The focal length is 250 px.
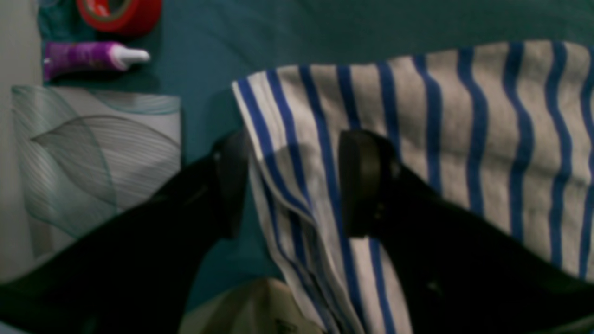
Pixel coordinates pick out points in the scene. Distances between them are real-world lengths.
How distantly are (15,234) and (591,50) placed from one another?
387mm

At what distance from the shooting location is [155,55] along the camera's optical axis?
15.3 cm

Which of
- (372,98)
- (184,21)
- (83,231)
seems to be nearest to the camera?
(372,98)

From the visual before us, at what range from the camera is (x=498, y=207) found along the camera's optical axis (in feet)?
0.41

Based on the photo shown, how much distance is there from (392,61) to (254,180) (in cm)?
9.8

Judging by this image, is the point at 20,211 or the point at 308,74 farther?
the point at 20,211

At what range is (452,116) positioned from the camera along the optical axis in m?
0.12

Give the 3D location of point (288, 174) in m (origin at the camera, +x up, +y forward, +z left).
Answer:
(-0.002, 0.135, 0.007)

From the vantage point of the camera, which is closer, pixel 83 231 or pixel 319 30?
pixel 319 30

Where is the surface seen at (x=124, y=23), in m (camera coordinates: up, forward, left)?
(0.081, 0.138, 0.099)

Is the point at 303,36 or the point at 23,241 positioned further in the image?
the point at 23,241

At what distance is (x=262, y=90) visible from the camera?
0.430 ft

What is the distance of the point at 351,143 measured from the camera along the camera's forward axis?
0.09 meters

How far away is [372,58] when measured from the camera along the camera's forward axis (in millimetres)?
128

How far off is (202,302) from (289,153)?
0.419 ft

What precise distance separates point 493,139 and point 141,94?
19.8 cm

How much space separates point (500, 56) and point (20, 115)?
29.8cm

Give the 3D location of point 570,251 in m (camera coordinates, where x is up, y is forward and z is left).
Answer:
(-0.041, 0.121, -0.132)

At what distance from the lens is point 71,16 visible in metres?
0.16

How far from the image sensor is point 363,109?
12.4 centimetres

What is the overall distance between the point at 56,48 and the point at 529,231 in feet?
0.95

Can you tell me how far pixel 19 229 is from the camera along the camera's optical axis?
199 mm

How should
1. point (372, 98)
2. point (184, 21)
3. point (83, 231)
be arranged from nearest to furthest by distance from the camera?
point (372, 98) → point (184, 21) → point (83, 231)
